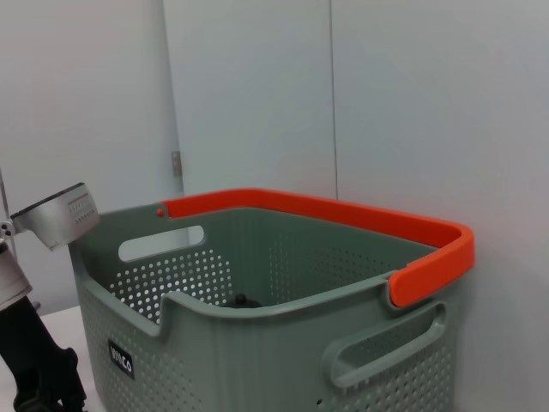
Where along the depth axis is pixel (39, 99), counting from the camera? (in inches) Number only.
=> 29.0
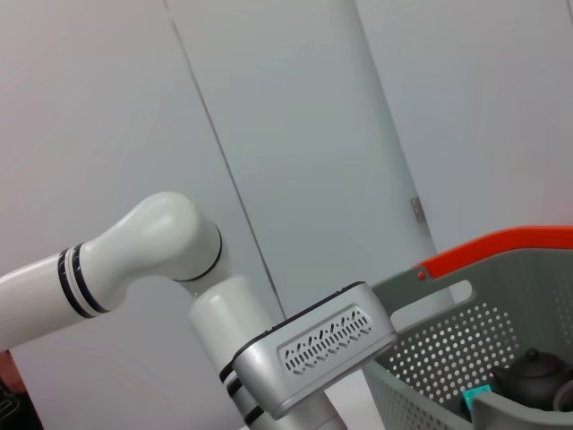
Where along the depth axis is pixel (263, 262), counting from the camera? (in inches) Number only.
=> 32.5
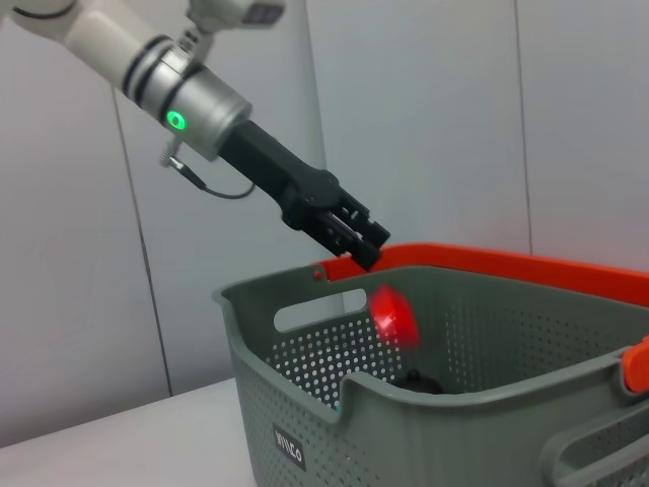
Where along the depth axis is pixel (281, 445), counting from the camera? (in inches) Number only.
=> 18.2
